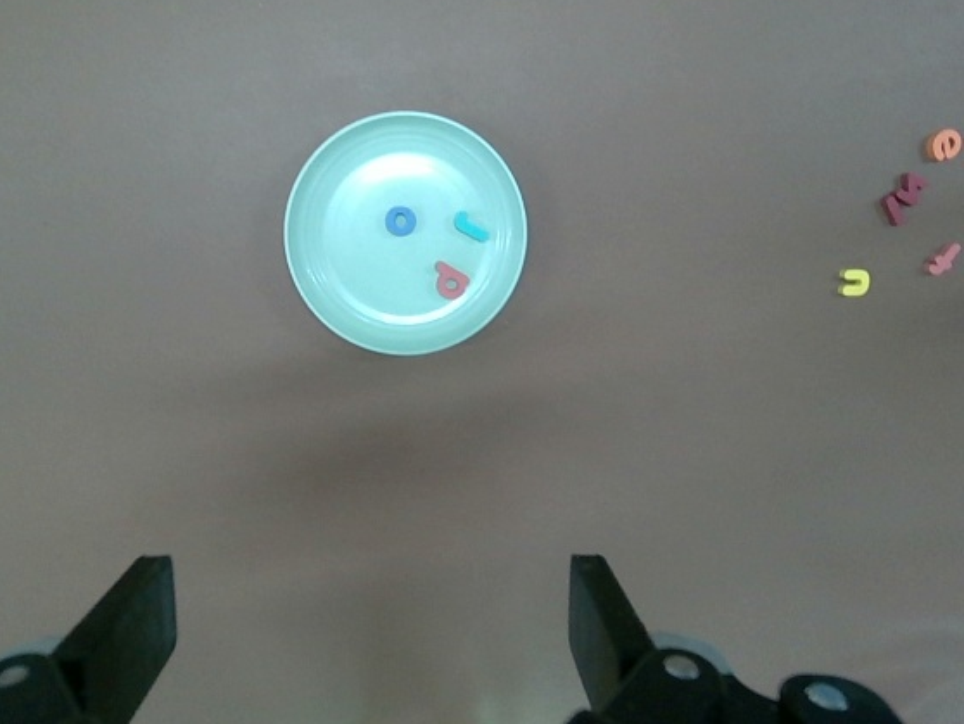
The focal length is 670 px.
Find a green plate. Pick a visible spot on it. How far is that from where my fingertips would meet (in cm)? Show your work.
Where the fingertips would meet: pixel (374, 569), depth ≈ 16.4 cm
Green plate: pixel (356, 284), depth ≈ 57.1 cm
Ahead = object depth - fingertip depth = 57.1 - 16.4 = 40.7 cm
Right of the fingertips ≈ -4.1 cm
Down from the fingertips ≈ -9.0 cm
Distance = sqrt(ahead^2 + right^2 + down^2) = sqrt(40.7^2 + (-4.1)^2 + (-9.0)^2) = 41.9 cm
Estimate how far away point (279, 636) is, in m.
0.631
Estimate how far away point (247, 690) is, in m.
0.640
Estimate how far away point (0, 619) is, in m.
0.613
